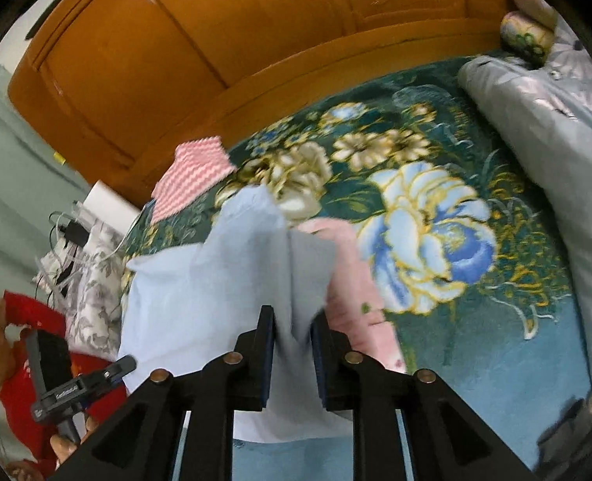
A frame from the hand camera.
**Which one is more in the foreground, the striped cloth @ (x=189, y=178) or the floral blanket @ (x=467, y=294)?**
The floral blanket is closer to the camera.

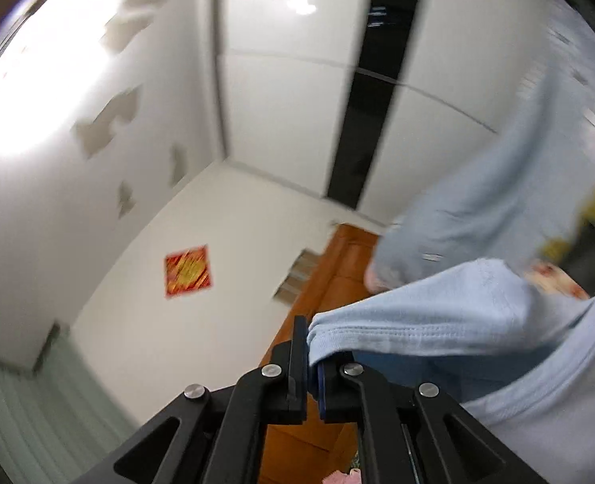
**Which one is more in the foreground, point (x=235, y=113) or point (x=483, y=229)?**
Point (x=483, y=229) is closer to the camera.

